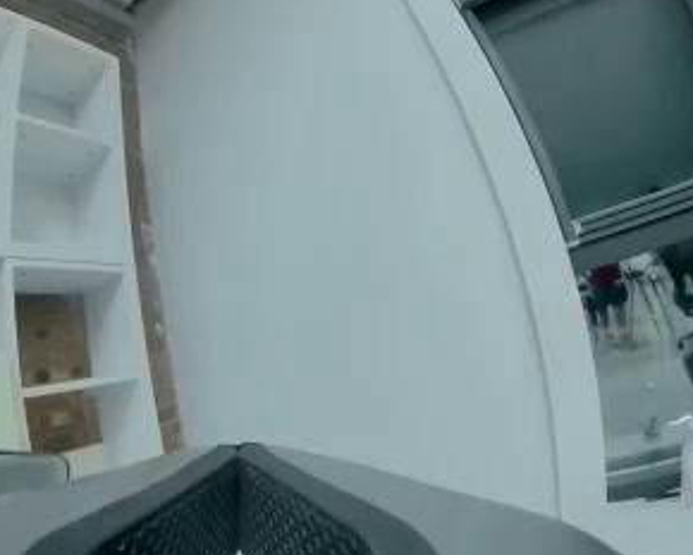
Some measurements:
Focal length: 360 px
In this image, the depth of the spot at <486, 446> is roughly 697 millimeters.
The depth of the spot at <419, 238> is 764 millimeters.
Looking through the camera, the spot at <221, 166> is about 975 millimeters away.
The spot at <197, 39> has a depth from the camera of 1042 millimeters.
From the viewpoint of this photo, the spot at <154, 77> is 1124 millimeters away.
Measured from the camera, the spot at <235, 412> is 928 millimeters away.
